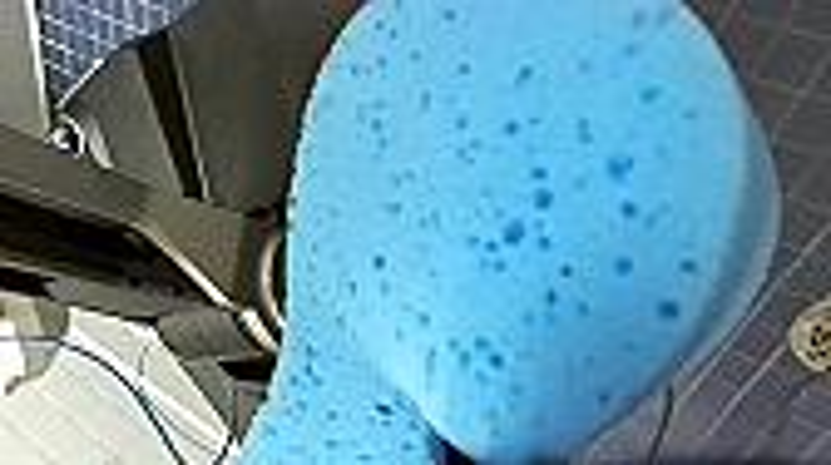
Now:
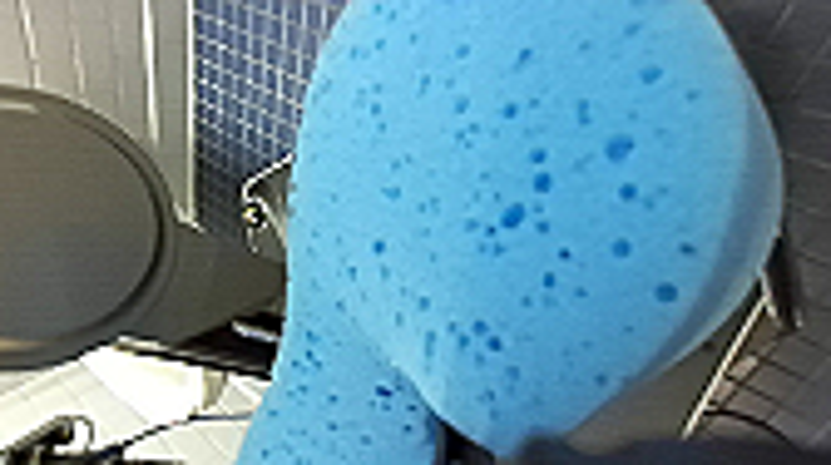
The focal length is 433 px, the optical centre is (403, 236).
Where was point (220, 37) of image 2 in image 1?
out of view
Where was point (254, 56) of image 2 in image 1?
out of view
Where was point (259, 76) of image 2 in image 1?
out of view
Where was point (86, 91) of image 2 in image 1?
out of view
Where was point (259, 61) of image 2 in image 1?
out of view
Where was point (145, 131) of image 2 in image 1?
out of view
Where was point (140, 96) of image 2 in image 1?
out of view
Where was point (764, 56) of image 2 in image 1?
out of view
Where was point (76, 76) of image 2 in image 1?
out of view
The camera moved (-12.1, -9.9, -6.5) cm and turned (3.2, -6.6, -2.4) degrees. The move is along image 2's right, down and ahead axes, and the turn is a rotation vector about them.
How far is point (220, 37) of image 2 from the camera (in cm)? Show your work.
Same point in image 1: out of view, so can't triangulate
Depth ≈ 99.7 cm
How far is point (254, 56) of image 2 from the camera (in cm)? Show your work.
Same point in image 1: out of view, so can't triangulate
Depth ≈ 95.8 cm
